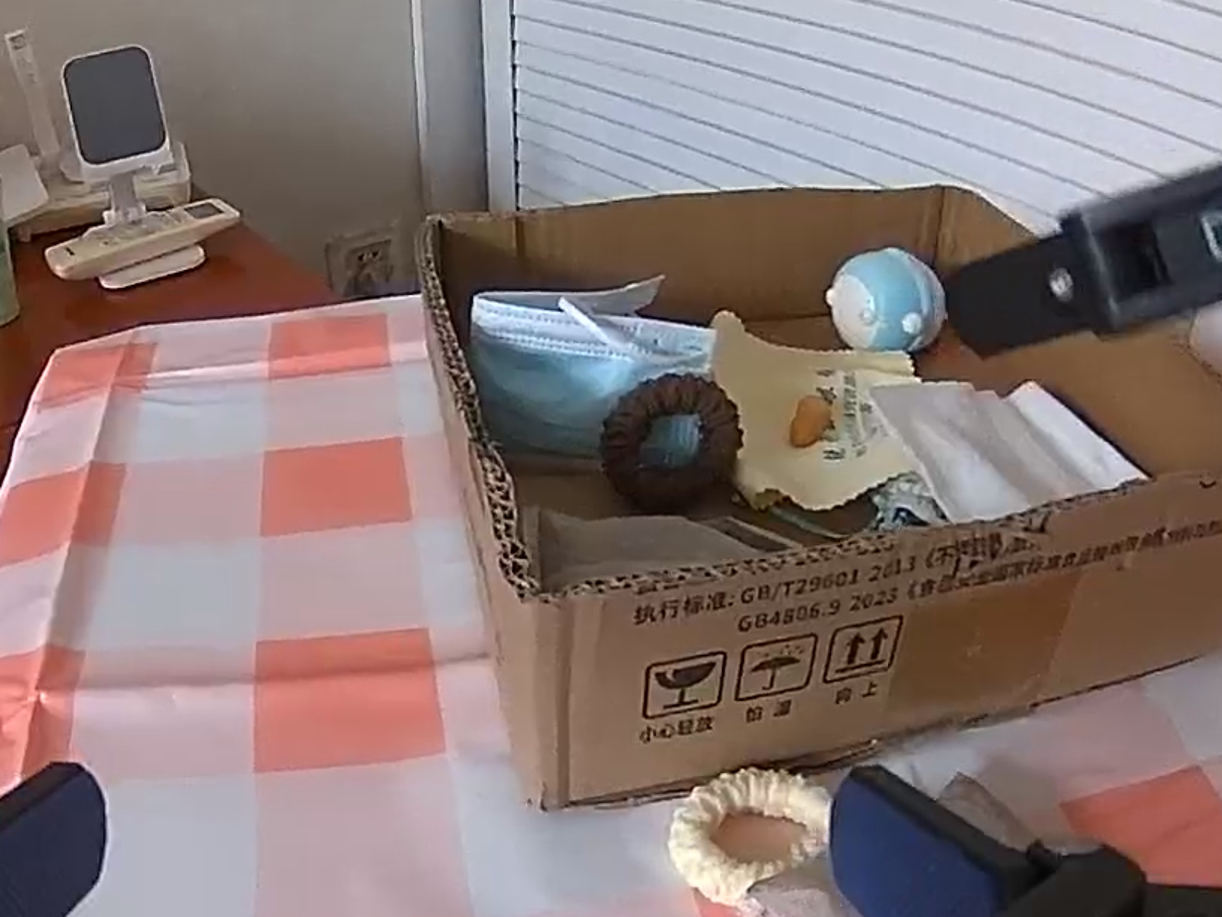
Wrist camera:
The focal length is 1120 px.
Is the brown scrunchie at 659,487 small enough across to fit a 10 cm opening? yes
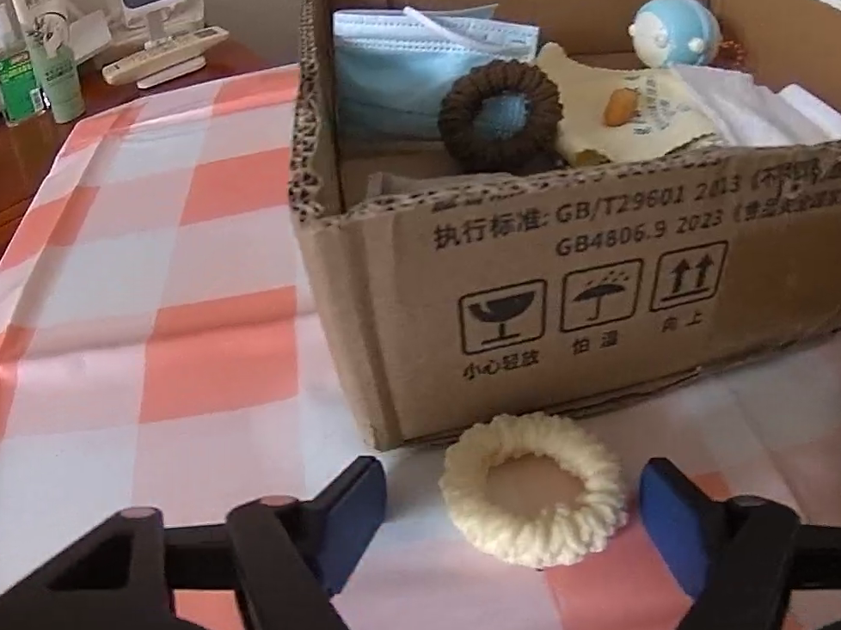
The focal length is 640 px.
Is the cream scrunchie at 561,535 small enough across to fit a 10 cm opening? yes
